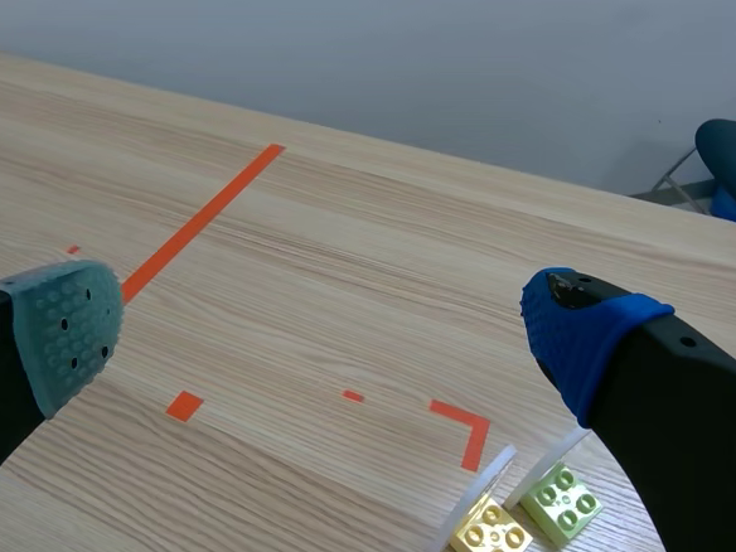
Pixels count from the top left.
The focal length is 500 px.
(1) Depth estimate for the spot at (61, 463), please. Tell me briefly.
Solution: 321 millimeters, roughly.
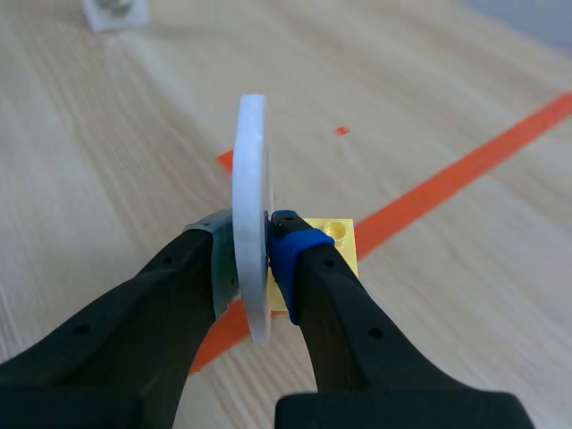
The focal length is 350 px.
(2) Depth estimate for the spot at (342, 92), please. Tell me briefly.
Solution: 307 millimeters, roughly.
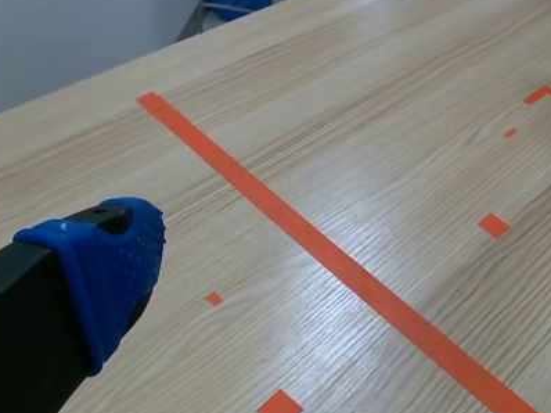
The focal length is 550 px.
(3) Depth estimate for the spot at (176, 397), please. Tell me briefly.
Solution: 329 millimeters, roughly.
